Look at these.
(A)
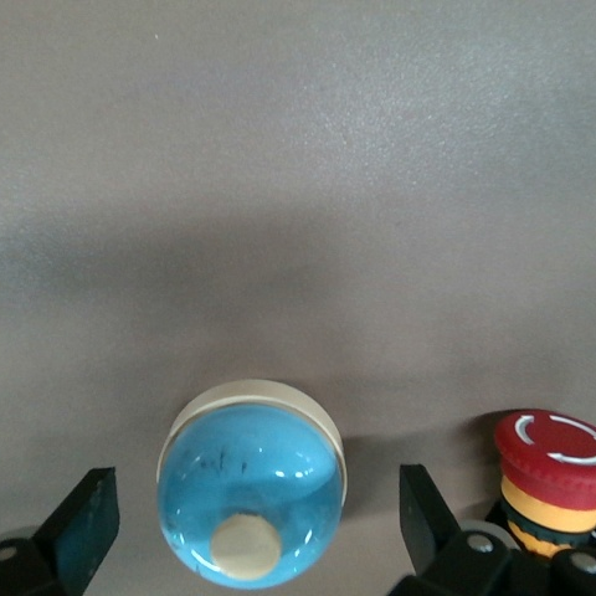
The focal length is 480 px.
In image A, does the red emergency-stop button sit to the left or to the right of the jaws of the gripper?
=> Right
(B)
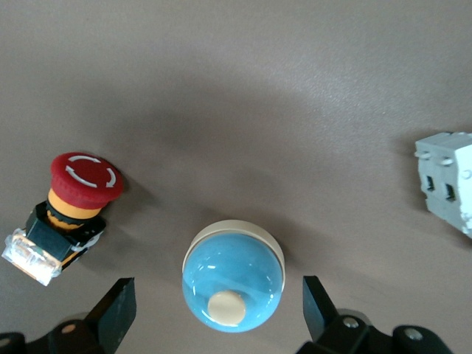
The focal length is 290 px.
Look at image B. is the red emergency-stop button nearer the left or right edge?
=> Left
